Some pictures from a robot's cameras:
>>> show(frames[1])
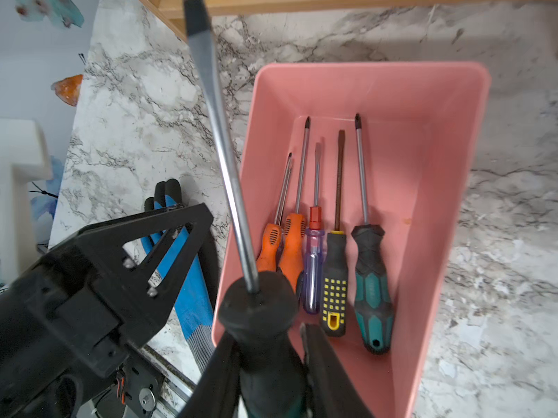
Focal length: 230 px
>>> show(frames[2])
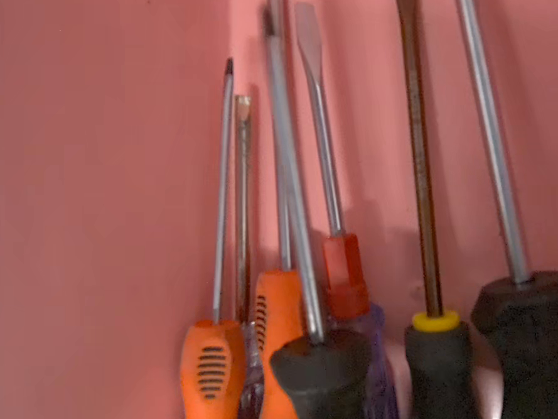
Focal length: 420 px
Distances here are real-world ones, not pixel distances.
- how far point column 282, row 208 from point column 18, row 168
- My estimate is 0.067 m.
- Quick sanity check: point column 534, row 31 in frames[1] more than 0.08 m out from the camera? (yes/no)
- yes
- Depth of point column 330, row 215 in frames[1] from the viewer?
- Somewhere near 0.252 m.
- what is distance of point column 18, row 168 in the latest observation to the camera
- Roughly 0.095 m.
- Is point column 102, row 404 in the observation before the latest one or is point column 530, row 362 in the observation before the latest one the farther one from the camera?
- Point column 102, row 404 in the observation before the latest one lies farther out.
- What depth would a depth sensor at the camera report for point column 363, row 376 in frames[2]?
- Roughly 0.096 m.
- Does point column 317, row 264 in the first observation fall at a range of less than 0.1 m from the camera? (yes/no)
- no
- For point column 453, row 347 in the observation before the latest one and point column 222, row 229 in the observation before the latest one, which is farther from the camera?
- It would be point column 222, row 229 in the observation before the latest one.
